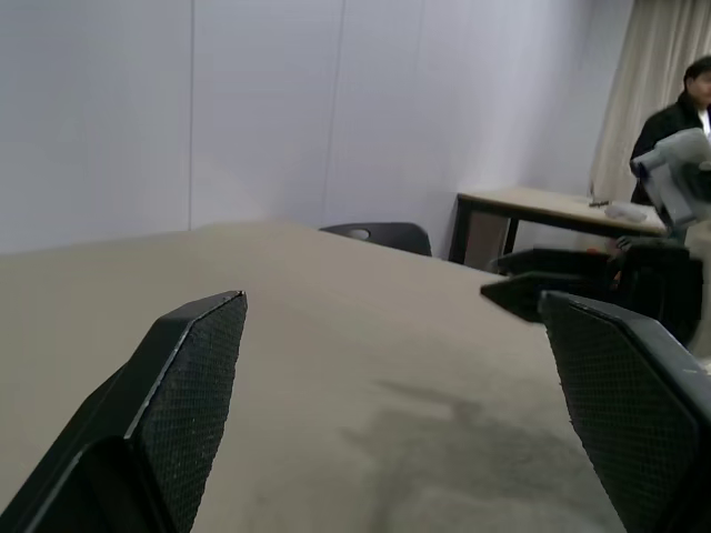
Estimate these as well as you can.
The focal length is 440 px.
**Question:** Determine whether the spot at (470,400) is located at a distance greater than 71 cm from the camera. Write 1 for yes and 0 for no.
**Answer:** 0

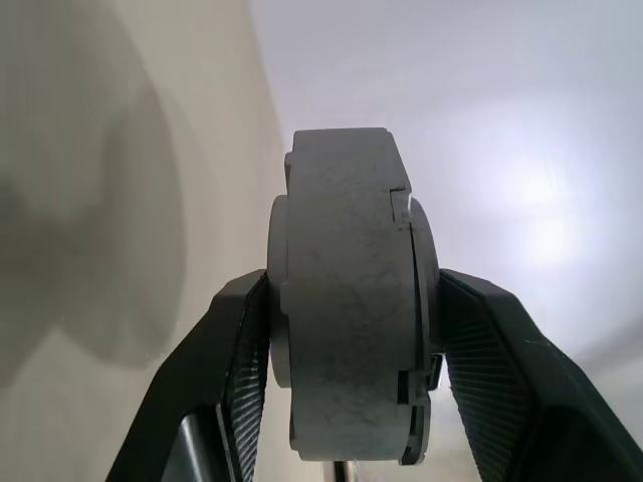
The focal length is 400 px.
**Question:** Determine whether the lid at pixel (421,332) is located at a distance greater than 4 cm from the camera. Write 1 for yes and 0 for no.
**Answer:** 1

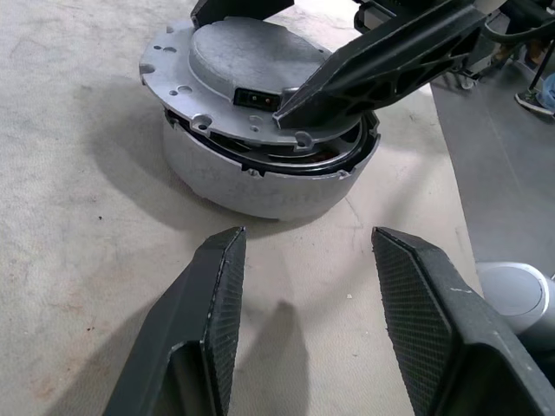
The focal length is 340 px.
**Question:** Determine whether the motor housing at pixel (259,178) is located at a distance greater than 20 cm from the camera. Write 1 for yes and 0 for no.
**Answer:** 0

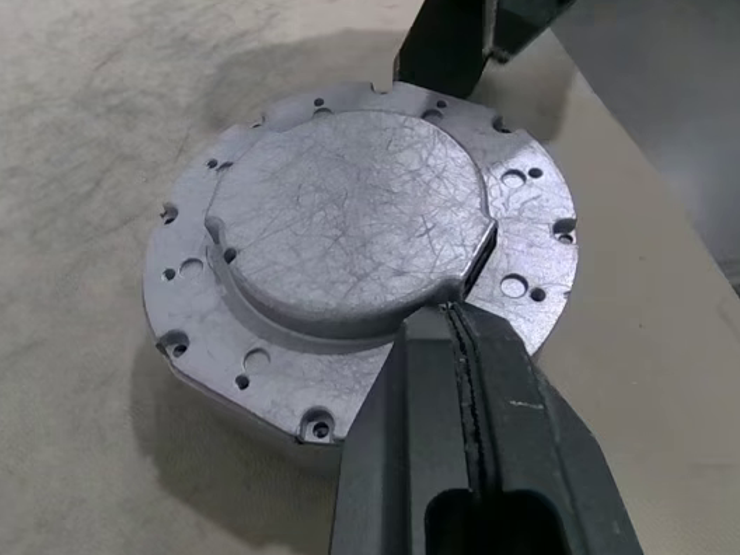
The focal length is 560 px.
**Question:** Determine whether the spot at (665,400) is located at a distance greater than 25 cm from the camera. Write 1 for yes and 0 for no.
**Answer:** 0

